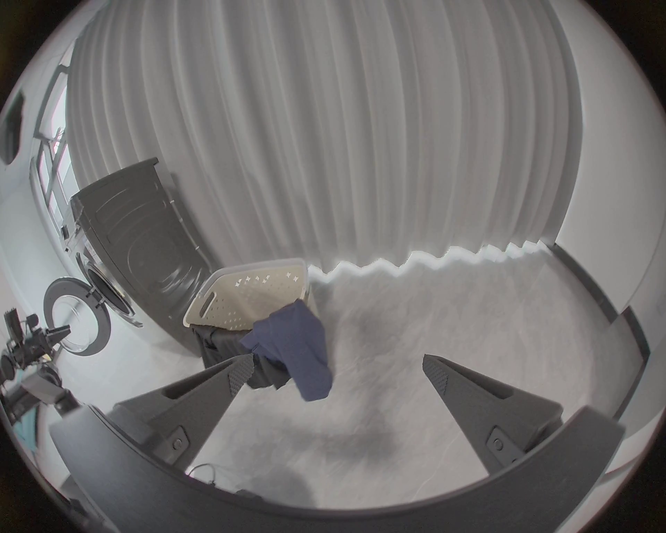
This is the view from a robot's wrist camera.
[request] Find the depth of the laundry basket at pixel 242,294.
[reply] 668 mm
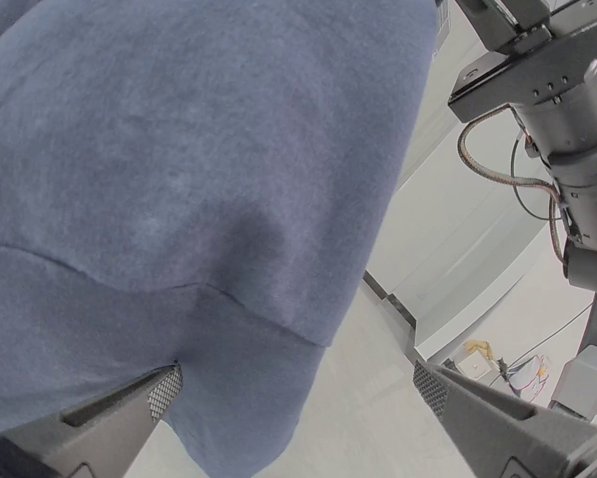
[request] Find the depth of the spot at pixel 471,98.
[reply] 104 mm
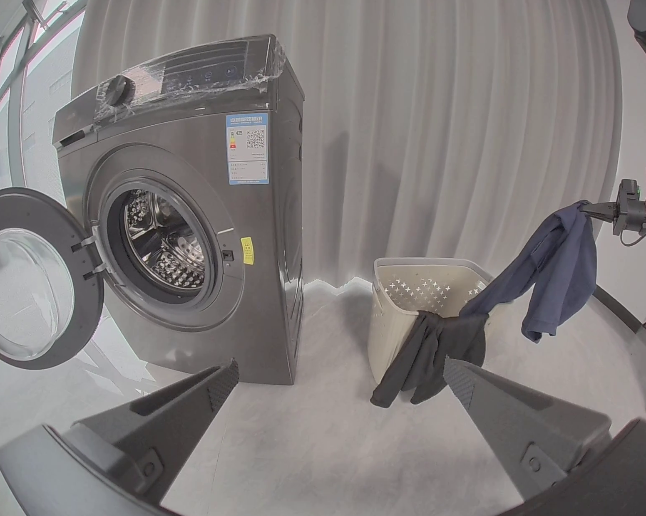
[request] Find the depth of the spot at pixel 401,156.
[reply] 780 mm
